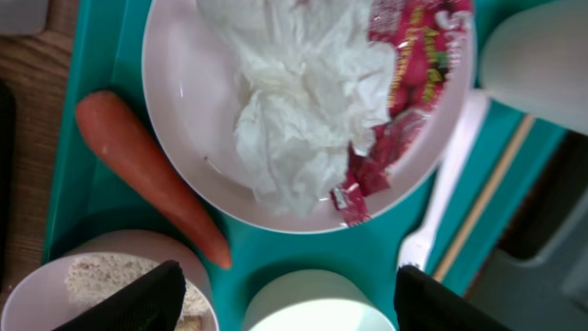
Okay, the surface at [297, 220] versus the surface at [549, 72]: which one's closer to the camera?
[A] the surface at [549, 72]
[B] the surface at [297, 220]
[A]
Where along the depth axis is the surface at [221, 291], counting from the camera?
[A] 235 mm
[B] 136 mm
[A]
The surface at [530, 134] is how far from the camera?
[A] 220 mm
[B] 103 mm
[A]
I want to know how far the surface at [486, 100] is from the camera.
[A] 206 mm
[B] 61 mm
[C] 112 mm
[A]
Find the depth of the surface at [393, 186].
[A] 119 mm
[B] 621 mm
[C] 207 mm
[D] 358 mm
[C]
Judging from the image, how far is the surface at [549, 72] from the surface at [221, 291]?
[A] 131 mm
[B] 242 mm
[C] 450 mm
[B]
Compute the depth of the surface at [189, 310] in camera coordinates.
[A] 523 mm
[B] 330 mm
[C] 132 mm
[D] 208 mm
[D]
